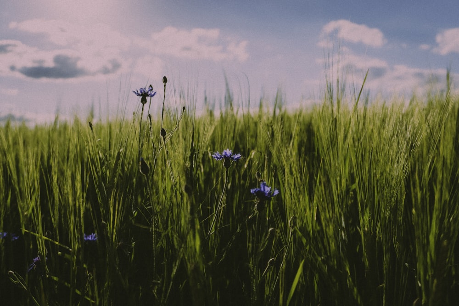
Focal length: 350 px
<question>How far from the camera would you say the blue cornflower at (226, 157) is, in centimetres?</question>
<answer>49.2</answer>
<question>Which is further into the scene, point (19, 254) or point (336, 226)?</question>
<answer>point (19, 254)</answer>
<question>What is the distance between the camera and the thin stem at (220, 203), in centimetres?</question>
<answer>41.4</answer>
